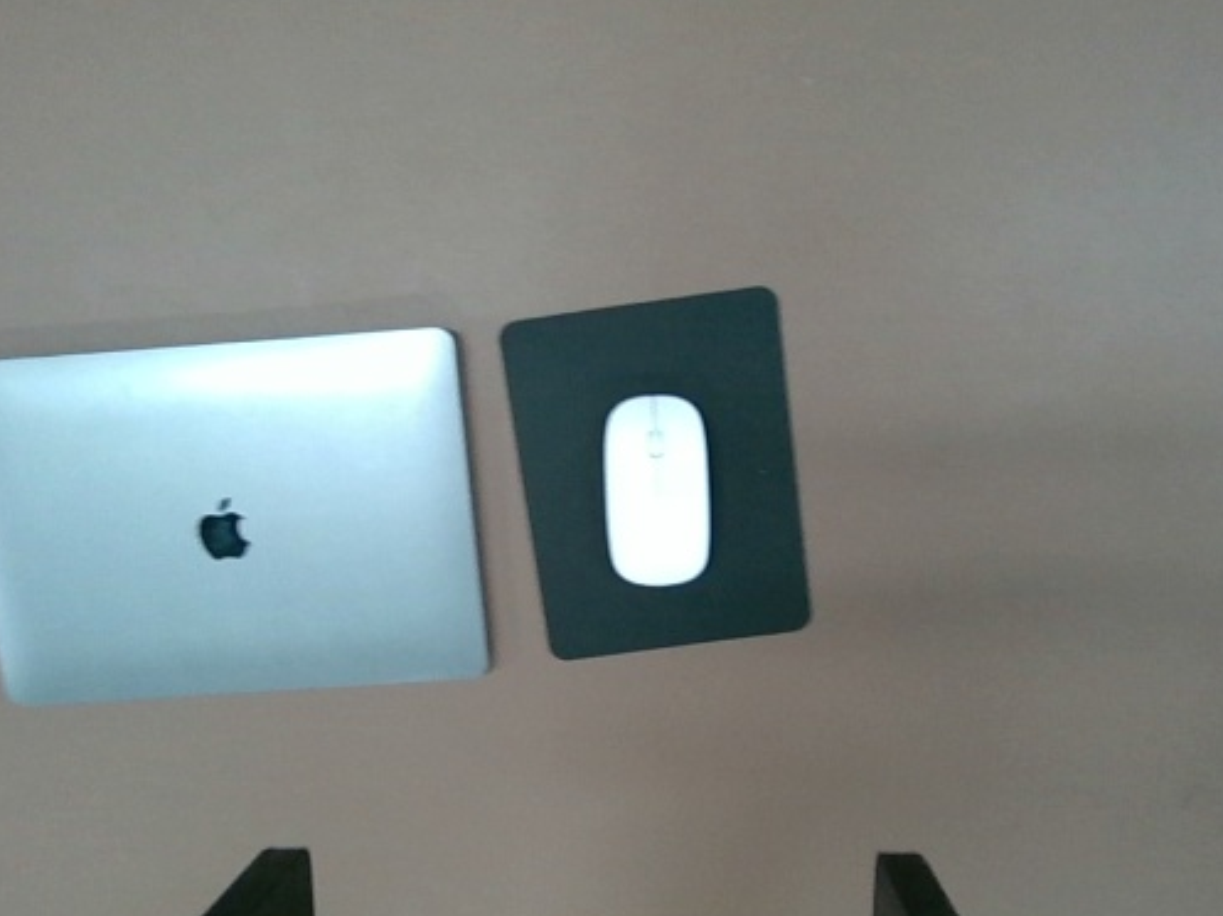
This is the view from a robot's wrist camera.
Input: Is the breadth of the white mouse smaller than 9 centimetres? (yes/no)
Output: yes
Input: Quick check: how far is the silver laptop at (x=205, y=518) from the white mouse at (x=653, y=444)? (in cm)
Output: 27.3 centimetres
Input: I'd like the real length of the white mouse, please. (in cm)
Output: 11.1 centimetres
